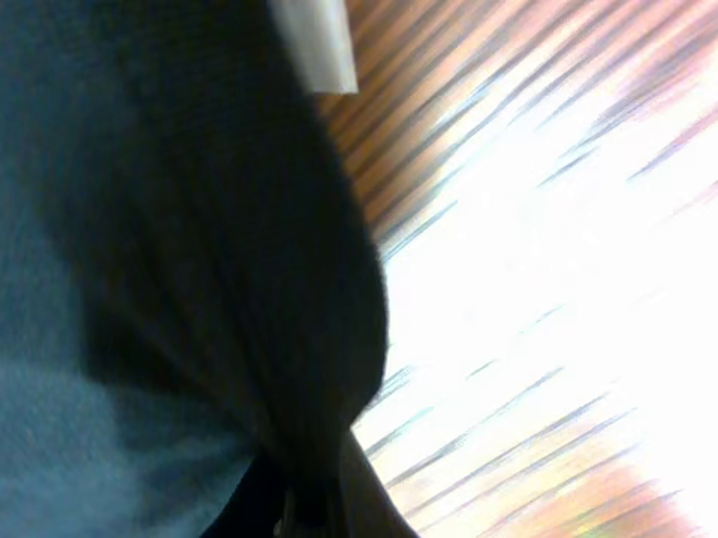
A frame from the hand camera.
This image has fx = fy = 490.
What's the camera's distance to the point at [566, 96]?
0.066 m
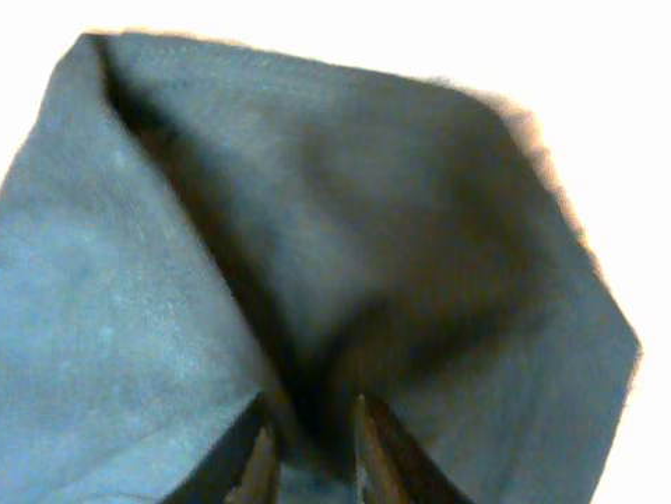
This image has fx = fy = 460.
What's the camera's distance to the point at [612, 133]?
0.112 m
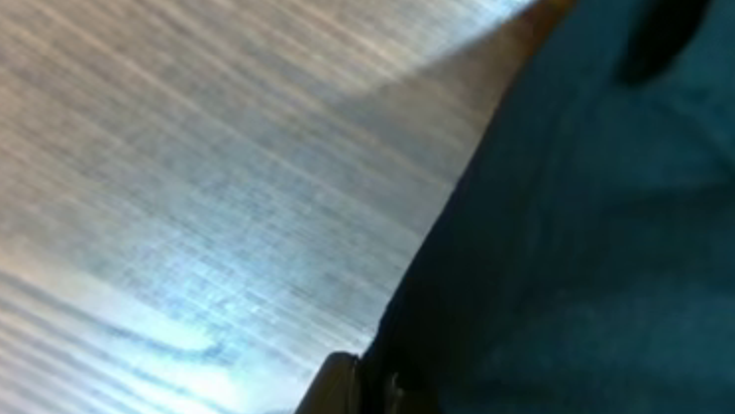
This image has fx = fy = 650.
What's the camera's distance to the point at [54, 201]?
0.197 m
